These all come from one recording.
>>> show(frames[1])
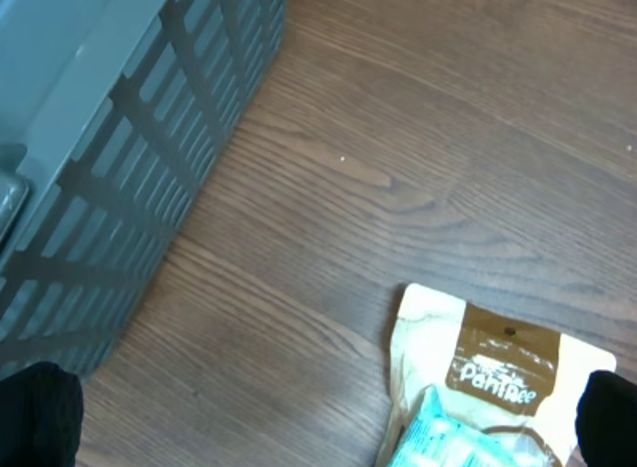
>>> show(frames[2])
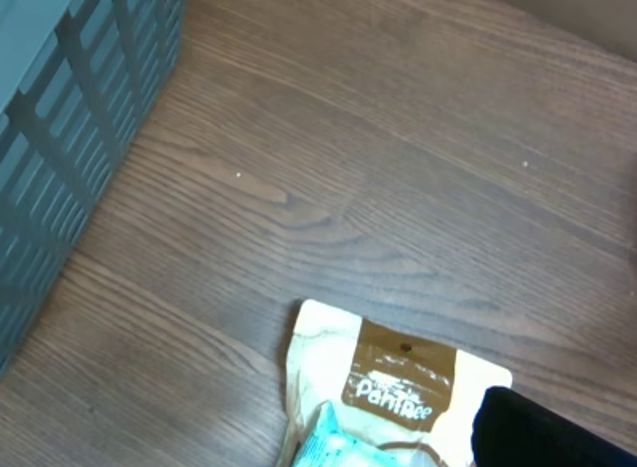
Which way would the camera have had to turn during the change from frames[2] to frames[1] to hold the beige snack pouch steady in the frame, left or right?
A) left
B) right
B
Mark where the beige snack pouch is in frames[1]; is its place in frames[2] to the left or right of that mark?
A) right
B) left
B
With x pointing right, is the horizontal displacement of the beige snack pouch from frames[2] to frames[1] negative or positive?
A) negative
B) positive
B
